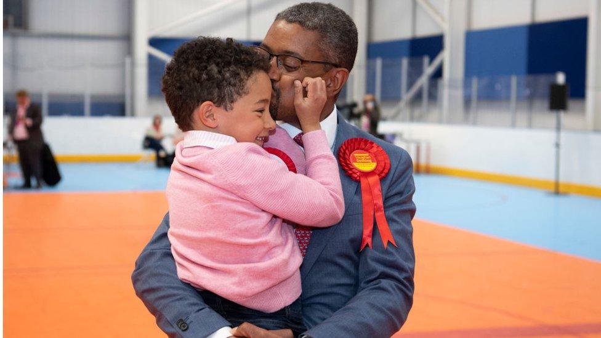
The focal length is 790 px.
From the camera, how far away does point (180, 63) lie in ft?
5.57

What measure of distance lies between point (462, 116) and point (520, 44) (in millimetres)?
2710

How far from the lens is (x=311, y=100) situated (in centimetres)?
184

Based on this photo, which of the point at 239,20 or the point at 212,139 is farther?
the point at 239,20

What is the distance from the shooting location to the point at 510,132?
46.8 ft

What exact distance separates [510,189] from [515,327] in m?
8.67

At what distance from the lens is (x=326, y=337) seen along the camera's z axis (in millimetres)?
1630

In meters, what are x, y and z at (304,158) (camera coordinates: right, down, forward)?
(0.01, -0.03, 1.91)

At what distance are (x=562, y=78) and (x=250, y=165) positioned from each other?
1248 centimetres

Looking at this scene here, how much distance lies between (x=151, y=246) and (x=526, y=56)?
659 inches

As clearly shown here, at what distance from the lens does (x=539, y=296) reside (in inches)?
228

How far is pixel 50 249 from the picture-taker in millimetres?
7402

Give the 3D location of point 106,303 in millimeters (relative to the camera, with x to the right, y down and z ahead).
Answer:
(-1357, 938, 5527)

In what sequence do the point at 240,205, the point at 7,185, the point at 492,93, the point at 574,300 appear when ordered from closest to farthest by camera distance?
the point at 240,205 → the point at 574,300 → the point at 7,185 → the point at 492,93

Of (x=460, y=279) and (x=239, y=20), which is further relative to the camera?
(x=239, y=20)

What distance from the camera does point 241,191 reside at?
5.42ft

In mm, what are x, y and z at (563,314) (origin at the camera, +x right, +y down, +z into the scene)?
(1773, 983, 5328)

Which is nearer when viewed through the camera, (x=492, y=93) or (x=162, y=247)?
(x=162, y=247)

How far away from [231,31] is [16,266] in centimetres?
1683

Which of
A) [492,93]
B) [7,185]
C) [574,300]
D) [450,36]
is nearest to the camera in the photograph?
[574,300]

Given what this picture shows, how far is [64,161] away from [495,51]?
33.6 ft

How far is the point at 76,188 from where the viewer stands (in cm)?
1296

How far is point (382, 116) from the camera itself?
781 inches
